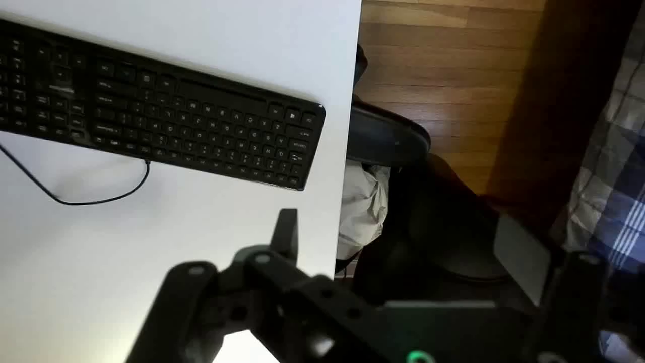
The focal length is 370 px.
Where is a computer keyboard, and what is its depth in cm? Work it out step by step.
Pixel: (201, 113)
Edge pixels: (138, 158), (164, 62)
Span in pixels = sqrt((164 - 138)**2 + (158 - 62)**2) = 99 px
Actual span ~ 13.7 cm
Depth = focal length * actual span / span in pixels = 370 * 13.7 / 99 = 51.2 cm
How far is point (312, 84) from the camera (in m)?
0.508
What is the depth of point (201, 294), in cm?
9.6
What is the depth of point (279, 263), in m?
0.112
